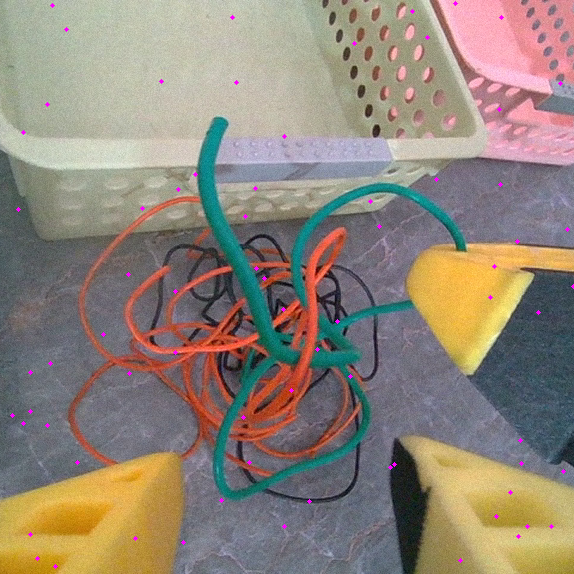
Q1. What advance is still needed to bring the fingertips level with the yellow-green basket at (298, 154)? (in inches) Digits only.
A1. 4.3

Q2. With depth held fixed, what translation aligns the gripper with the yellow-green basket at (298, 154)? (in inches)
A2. right by 0.2, up by 1.6

